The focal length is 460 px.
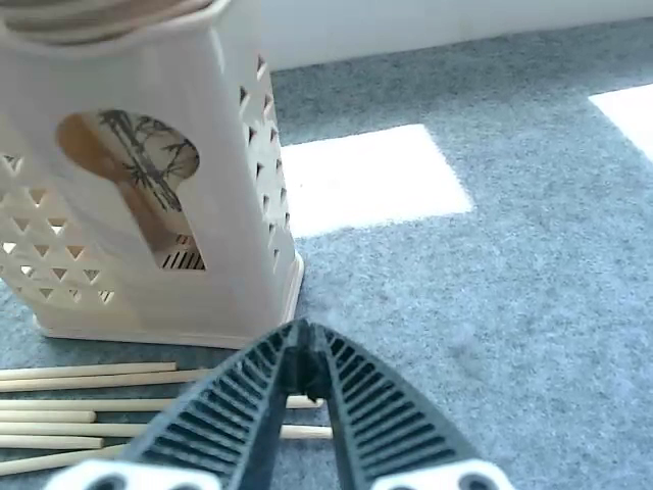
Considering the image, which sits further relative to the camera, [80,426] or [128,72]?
[80,426]

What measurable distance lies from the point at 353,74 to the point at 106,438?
34.0cm

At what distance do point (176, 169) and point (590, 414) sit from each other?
20.6 centimetres

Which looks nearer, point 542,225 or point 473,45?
point 542,225

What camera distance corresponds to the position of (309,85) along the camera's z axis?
40.9cm

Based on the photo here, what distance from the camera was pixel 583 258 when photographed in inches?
10.57

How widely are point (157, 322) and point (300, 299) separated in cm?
7.6

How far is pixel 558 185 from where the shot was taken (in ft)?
1.01

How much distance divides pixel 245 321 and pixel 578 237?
20.3cm

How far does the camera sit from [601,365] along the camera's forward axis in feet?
0.74

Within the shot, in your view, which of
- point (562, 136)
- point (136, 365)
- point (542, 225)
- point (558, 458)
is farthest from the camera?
point (562, 136)

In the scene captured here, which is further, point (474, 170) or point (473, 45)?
point (473, 45)

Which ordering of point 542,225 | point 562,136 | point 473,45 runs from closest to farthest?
point 542,225 < point 562,136 < point 473,45

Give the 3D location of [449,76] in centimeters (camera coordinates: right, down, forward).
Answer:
(9.7, -14.9, 40.5)

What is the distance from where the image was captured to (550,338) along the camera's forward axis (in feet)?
0.78

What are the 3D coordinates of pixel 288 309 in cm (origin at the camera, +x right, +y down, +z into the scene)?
(-2.6, 3.4, 24.1)

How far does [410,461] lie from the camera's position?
0.08 m

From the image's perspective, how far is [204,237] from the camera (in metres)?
0.17

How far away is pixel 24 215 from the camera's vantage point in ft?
0.56

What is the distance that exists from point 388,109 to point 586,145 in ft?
0.49

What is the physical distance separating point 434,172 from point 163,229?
203 mm

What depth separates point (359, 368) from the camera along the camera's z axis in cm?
10.2

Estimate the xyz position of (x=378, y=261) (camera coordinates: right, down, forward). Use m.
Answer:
(0.024, 0.010, 0.276)
